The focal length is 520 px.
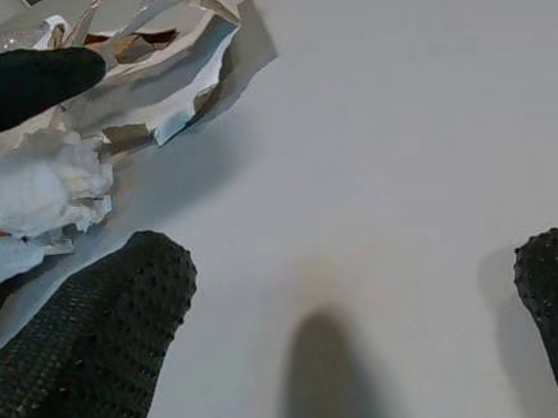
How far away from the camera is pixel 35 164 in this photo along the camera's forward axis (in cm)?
21.2

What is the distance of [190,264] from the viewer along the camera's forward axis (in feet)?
0.34

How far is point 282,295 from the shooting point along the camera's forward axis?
14.4 cm

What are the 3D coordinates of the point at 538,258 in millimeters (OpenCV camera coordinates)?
(46, 9, 89)

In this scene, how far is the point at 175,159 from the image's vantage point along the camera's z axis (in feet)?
0.80

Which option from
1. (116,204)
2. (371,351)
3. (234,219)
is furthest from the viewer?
(116,204)

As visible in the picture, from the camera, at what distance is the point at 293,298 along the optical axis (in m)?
0.14

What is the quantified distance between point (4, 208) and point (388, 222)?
152 millimetres

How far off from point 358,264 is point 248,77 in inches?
5.94

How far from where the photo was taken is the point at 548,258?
0.281 ft

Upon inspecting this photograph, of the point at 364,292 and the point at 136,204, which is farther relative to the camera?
the point at 136,204

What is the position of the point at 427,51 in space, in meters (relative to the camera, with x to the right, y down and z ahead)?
(0.056, -0.059, 0.190)

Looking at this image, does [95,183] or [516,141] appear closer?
[516,141]

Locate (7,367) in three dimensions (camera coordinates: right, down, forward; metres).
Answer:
(-0.032, 0.019, 0.063)

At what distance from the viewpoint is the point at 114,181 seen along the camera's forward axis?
265 millimetres

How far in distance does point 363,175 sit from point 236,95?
113mm

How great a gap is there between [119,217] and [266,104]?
0.271ft

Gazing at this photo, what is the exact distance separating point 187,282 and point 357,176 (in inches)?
3.08

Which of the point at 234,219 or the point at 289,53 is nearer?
the point at 234,219

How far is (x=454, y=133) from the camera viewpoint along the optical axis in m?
0.15

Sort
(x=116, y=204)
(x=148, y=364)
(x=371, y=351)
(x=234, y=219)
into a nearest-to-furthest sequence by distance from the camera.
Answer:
(x=148, y=364) < (x=371, y=351) < (x=234, y=219) < (x=116, y=204)

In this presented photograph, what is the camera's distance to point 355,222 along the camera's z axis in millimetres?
148

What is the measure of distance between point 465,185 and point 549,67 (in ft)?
0.17
